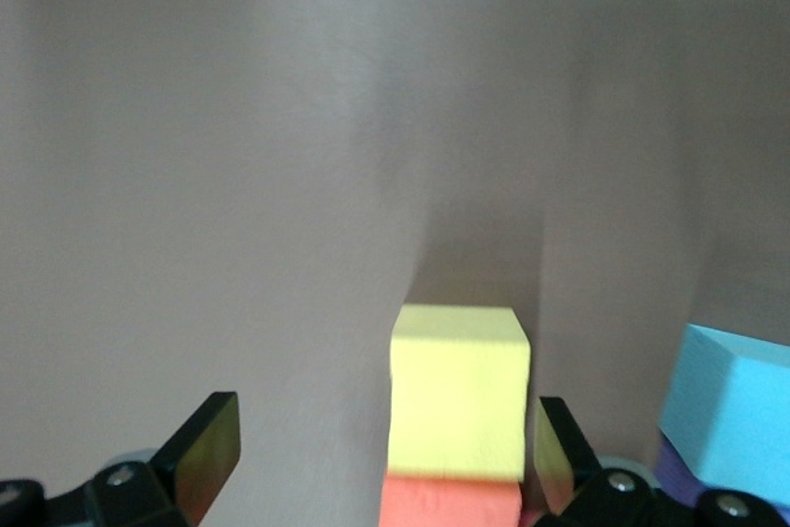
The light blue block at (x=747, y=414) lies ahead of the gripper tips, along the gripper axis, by 45 mm.
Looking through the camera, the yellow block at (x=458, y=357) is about 208 mm away.
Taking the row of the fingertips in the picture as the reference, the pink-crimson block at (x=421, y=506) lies below it.
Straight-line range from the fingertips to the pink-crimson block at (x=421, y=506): 72 mm.
